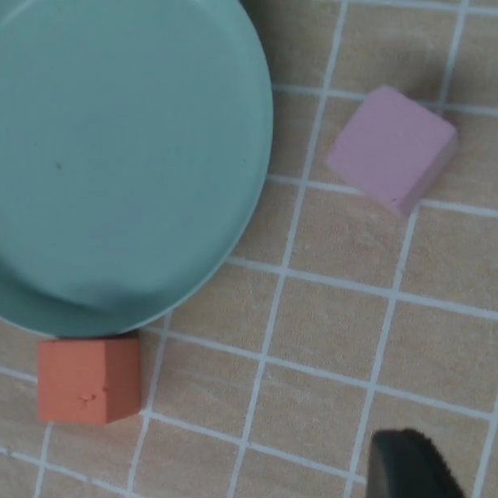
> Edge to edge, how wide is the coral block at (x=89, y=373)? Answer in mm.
47
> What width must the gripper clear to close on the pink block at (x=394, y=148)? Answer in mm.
40
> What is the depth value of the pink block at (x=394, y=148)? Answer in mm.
276
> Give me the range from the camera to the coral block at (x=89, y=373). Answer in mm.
319
